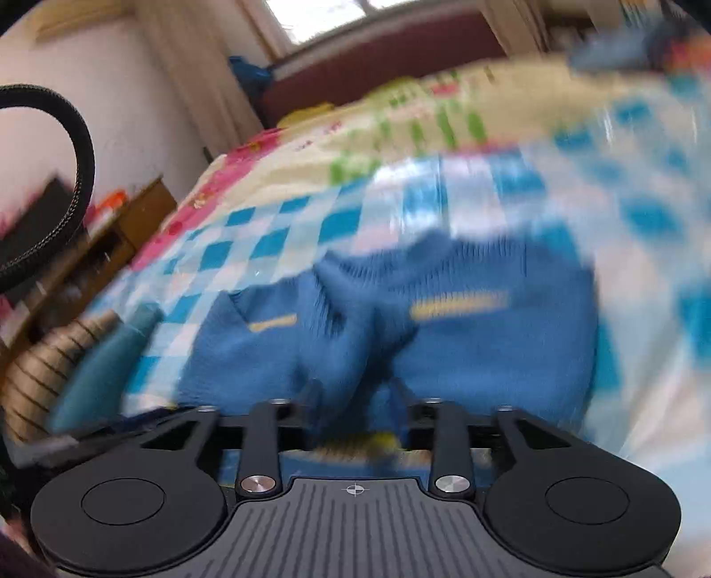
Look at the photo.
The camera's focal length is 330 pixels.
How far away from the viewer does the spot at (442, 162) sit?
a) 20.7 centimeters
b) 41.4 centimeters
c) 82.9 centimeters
b
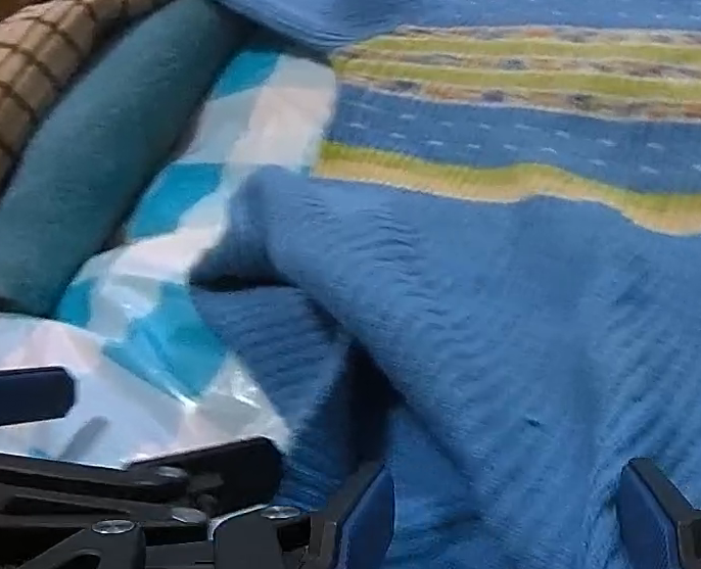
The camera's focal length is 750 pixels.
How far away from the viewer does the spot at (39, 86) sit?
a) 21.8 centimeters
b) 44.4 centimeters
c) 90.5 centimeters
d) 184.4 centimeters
b
